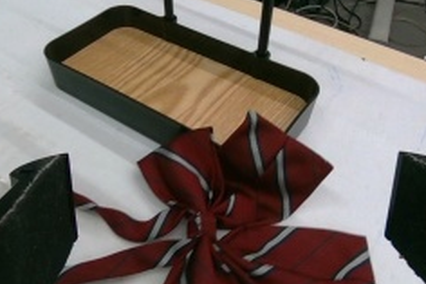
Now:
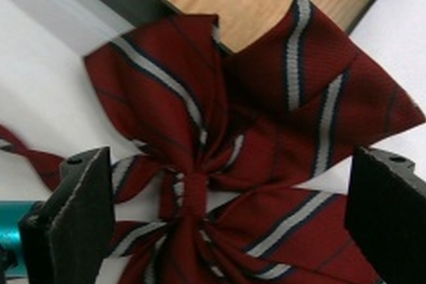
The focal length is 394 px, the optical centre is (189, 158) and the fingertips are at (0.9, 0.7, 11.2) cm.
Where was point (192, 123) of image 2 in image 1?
[203, 189]
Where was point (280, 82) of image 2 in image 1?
[250, 157]
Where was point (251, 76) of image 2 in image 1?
[234, 157]
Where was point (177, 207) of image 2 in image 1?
[197, 231]
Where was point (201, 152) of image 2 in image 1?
[210, 202]
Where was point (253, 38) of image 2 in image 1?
[229, 134]
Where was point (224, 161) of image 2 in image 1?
[225, 209]
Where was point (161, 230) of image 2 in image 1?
[189, 246]
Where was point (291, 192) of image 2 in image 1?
[270, 228]
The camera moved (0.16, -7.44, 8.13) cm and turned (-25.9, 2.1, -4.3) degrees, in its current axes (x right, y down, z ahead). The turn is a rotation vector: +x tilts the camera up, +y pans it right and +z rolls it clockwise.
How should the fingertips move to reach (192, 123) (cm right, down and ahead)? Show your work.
Match in image 1: (203, 189)
Lens distortion: small
Corrected for the turn = (203, 189) rotated by (25.9, -2.1, 4.3) degrees = (193, 4)
Parallax in y = 4 - 123 = -119 px
Pixels from centre = 4 - 158 = -154 px
Depth = (focal length × move down - pixels from centre × move ahead) / parallax = (394 × (-7.44) - (-154) × 8.13) / (-119) = (-2931.36 - (-1252.02)) / (-119) = -1679.34 / (-119) = 14.1 cm
Right of the camera = (x - centre x) × depth / focal length = (192 - 189) × 14.1 / 394 = 0.1 cm
Down from the camera = (y - centre y) × depth / focal length = (123 - 158) × 14.1 / 394 = -1.3 cm
Offset = (right, down, depth) - fingertips = (0.1, -1.3, 14.1) - (0.9, 0.7, 11.2) = (-0.8, -2.0, 2.9) cm
Between the fingers? no
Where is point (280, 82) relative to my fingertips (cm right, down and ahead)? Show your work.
Match in image 1: (250, 157)
Lens distortion: small
Corrected for the turn = (250, 157) rotated by (25.9, -2.1, 4.3) degrees = (248, -29)
Parallax in y = -29 - 82 = -111 px
Pixels from centre = -29 - 158 = -187 px
Depth = (focal length × move down - pixels from centre × move ahead) / parallax = (394 × (-7.44) - (-187) × 8.13) / (-111) = (-2931.36 - (-1520.31)) / (-111) = -1411.05 / (-111) = 12.7 cm
Right of the camera = (x - centre x) × depth / focal length = (280 - 189) × 12.7 / 394 = 2.9 cm
Down from the camera = (y - centre y) × depth / focal length = (82 - 158) × 12.7 / 394 = -2.4 cm
Offset = (right, down, depth) - fingertips = (2.9, -2.4, 12.7) - (0.9, 0.7, 11.2) = (2.0, -3.1, 1.5) cm
Between the fingers? no
